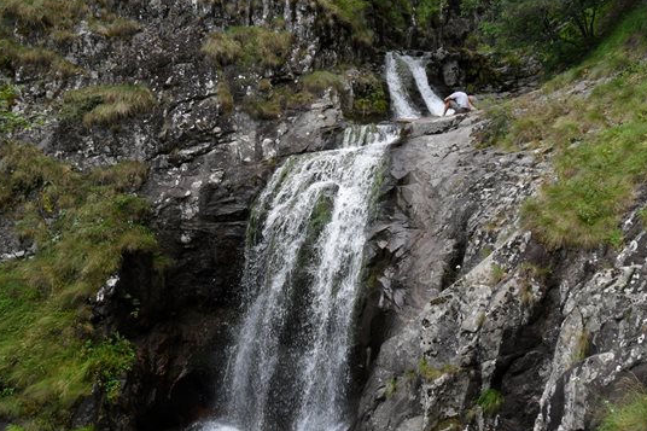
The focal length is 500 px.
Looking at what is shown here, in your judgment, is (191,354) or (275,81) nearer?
(191,354)

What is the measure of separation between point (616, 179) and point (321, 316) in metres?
6.30

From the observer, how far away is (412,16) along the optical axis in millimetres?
24668

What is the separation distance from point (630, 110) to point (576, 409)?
637cm

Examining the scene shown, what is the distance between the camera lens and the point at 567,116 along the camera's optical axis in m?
10.5

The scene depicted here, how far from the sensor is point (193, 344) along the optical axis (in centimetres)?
1336

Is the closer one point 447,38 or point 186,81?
point 186,81

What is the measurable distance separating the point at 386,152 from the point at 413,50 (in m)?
12.4

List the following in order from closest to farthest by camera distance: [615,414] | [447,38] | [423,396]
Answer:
1. [615,414]
2. [423,396]
3. [447,38]

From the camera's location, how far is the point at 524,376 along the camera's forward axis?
22.8ft

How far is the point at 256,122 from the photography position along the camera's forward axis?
15781 millimetres

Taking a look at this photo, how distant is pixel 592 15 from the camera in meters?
15.3

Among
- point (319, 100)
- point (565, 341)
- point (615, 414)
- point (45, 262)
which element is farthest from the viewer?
point (319, 100)

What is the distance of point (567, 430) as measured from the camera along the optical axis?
542cm

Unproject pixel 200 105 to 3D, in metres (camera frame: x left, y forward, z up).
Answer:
(3.86, 15.89, 3.46)

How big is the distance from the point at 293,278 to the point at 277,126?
5818 mm

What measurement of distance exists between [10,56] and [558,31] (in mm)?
17338

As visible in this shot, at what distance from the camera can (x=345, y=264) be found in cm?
1118

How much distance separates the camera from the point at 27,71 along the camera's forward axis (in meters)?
16.3

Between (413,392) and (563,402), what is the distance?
9.23 ft

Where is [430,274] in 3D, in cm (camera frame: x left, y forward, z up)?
(-207, 970, -115)

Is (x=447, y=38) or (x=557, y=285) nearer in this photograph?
(x=557, y=285)

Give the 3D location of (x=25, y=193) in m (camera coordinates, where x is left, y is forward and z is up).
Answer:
(8.30, 14.07, 0.60)
